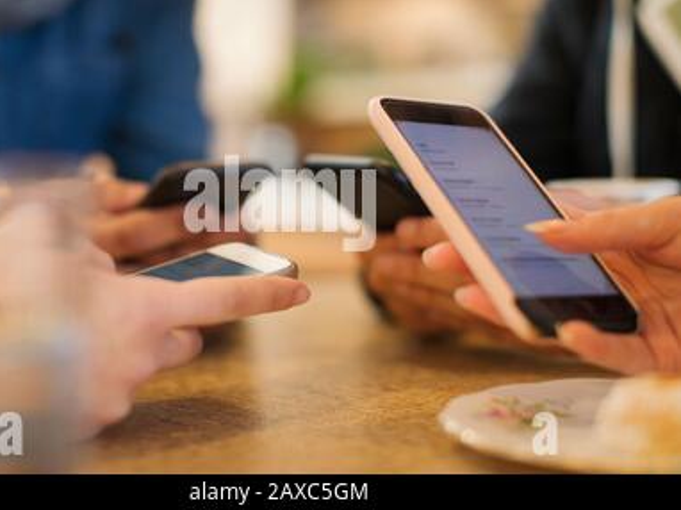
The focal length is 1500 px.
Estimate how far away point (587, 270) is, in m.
0.674
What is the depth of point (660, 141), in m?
1.147
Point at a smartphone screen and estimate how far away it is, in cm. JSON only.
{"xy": [503, 209], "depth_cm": 67.1}
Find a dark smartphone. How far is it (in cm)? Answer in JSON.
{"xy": [177, 182], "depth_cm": 88.2}
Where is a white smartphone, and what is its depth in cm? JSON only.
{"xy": [498, 216], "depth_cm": 66.1}
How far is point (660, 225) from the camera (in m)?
0.674
